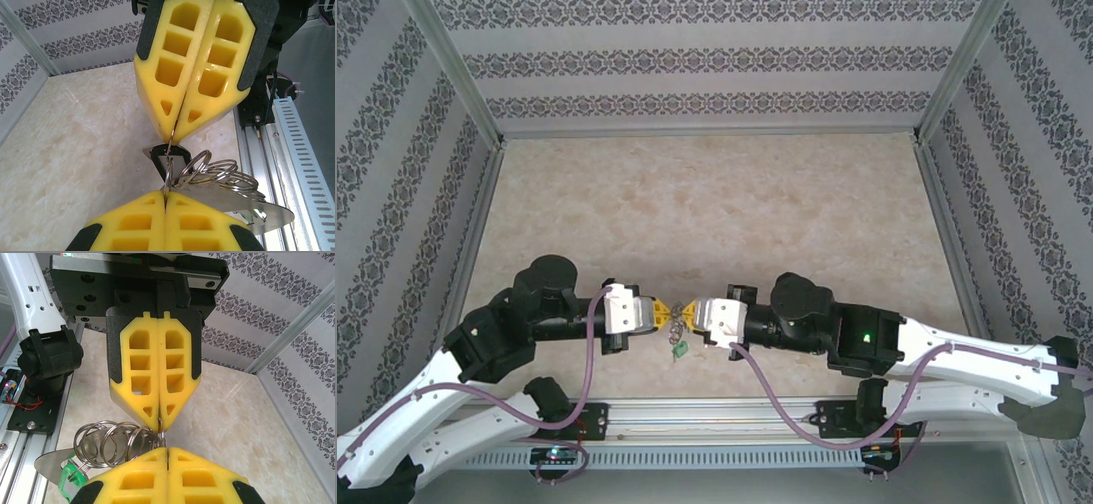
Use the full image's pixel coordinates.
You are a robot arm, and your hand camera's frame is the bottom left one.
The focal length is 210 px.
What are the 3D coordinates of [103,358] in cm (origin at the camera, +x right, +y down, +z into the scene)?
(-17.2, -6.0, 55.5)

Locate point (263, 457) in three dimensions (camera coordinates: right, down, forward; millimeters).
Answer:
(266, 214, 566)

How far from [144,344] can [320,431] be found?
76.7cm

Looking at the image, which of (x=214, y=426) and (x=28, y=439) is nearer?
(x=28, y=439)

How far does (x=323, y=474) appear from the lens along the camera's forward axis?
62.2cm

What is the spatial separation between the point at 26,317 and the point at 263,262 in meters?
0.629

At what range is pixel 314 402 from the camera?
0.694 m

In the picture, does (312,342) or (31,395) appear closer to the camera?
(31,395)

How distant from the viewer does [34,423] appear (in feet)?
1.176

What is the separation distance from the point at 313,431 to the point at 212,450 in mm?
414

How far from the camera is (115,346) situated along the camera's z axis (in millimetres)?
104

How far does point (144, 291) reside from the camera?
115 millimetres

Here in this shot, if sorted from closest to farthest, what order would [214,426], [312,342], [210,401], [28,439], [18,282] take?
[18,282] < [28,439] < [214,426] < [210,401] < [312,342]

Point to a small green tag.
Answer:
(73, 480)

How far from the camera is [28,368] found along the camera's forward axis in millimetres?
323

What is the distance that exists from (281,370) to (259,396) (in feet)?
0.550

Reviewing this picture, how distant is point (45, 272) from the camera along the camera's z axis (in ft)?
1.764

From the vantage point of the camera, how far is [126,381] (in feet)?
0.349
